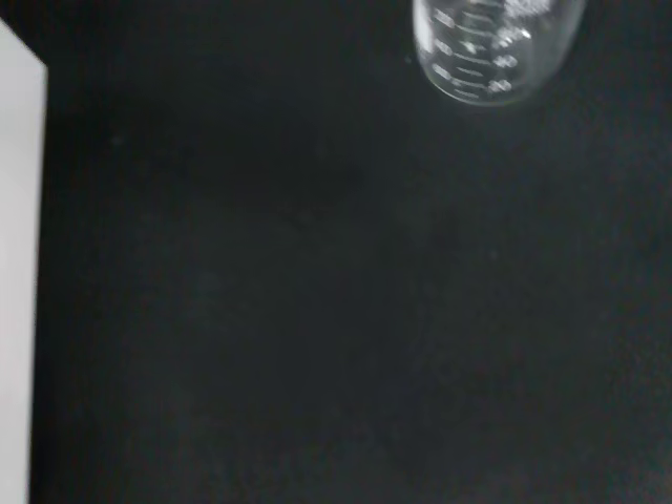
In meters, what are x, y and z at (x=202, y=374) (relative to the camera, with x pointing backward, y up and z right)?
(-0.197, -0.037, -0.042)

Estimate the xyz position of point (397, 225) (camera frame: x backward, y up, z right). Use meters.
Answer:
(-0.205, 0.009, 0.019)

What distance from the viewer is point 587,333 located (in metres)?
0.187

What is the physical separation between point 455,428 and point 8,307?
0.134 metres

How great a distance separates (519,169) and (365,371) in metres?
0.081

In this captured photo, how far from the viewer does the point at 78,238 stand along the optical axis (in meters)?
0.217

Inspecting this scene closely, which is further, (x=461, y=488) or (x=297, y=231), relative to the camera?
(x=297, y=231)

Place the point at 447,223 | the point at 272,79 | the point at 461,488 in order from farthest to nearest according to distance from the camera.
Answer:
1. the point at 272,79
2. the point at 447,223
3. the point at 461,488

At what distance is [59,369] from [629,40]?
0.214 metres

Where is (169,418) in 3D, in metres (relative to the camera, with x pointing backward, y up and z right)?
(-0.194, -0.050, -0.051)

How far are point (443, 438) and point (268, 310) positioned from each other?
0.065 meters

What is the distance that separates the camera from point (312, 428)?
0.188 m

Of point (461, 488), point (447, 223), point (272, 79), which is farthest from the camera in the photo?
point (272, 79)

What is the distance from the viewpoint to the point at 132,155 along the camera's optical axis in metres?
0.225

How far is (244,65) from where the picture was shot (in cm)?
23.2

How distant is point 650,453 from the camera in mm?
175

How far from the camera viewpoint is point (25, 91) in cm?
21.9

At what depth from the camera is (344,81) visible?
224 mm

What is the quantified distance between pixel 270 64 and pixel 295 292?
8.6 cm

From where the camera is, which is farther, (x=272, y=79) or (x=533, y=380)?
(x=272, y=79)

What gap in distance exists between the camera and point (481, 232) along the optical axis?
201mm

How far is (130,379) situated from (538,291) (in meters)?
0.127

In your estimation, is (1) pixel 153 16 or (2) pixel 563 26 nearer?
(2) pixel 563 26
